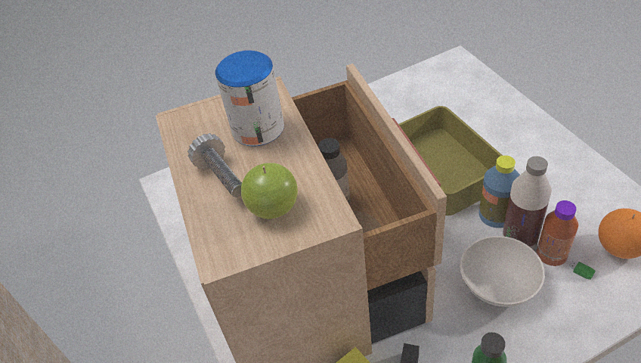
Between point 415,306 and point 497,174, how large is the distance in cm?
27.0

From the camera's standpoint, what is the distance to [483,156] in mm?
1162

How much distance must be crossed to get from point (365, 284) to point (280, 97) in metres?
0.299

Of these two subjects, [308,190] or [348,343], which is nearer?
[308,190]

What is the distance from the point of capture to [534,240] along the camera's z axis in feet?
3.331

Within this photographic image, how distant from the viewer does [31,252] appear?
2.187 metres

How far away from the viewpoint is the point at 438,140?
1235 mm

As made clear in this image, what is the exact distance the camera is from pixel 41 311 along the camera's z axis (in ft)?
6.588

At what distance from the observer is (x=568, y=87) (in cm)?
250.7

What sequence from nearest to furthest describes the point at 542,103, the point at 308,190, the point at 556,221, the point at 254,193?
the point at 254,193 < the point at 308,190 < the point at 556,221 < the point at 542,103

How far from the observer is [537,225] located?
0.984 metres

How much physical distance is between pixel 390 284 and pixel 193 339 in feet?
3.502

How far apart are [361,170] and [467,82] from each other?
503 millimetres

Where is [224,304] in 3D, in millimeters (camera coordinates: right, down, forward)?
(-113, 146, 712)

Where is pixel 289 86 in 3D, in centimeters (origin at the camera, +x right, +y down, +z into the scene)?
(-13.7, -42.5, 269.7)

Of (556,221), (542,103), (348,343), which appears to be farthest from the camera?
(542,103)

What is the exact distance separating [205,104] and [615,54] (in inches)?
90.85

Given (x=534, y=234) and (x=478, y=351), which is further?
(x=534, y=234)

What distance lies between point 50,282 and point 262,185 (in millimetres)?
1686

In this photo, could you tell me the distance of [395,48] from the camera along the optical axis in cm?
281.0

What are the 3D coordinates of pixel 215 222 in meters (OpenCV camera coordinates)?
(-0.129, 0.050, 0.734)

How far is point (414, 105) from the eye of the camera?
4.329ft
